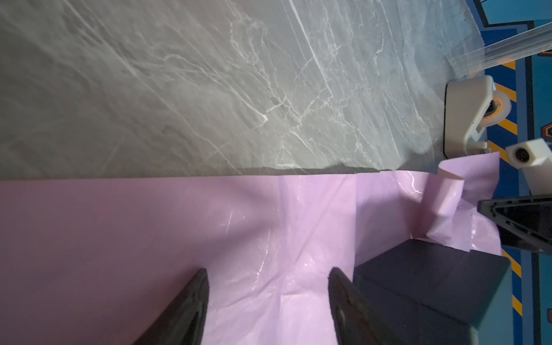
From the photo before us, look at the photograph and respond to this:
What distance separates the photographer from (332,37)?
159 mm

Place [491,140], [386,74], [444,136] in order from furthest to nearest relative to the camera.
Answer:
1. [491,140]
2. [444,136]
3. [386,74]

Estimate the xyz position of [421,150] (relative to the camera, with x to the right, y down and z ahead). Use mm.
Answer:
(204, -24, 258)

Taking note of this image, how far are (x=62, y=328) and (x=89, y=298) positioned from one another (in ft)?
0.035

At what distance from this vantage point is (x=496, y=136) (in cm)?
52.9

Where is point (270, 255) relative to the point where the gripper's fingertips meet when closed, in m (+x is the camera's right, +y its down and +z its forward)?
(0.002, -0.001, 0.026)

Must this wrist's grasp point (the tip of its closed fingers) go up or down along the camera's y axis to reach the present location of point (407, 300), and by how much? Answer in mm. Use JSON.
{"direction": "down", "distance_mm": 34}

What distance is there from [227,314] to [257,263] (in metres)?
0.028

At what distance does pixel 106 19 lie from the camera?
0.079m

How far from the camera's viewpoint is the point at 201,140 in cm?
9.9

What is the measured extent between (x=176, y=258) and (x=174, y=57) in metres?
0.089

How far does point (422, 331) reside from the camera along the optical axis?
0.120 meters

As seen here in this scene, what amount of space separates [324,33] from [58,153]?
0.175 metres

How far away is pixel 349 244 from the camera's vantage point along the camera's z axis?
163mm

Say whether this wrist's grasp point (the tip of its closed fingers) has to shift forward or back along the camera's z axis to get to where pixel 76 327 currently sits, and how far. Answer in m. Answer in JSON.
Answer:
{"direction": "back", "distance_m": 0.022}

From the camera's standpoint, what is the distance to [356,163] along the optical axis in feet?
0.571

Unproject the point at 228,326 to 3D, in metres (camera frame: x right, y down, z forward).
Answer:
(-0.022, 0.079, 0.104)

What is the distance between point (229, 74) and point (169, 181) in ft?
0.205

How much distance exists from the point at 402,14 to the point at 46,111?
0.334 meters

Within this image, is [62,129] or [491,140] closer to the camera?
[62,129]

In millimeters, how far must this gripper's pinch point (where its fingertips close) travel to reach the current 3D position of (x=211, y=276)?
30

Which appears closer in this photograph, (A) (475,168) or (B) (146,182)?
(B) (146,182)

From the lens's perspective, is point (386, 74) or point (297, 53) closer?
point (297, 53)

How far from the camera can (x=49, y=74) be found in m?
0.069

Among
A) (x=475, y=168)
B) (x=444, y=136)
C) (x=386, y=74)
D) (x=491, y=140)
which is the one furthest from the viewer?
(x=491, y=140)

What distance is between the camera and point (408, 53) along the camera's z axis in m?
0.243

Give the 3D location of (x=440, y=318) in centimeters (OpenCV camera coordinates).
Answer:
(10.3, 8.4, 11.6)
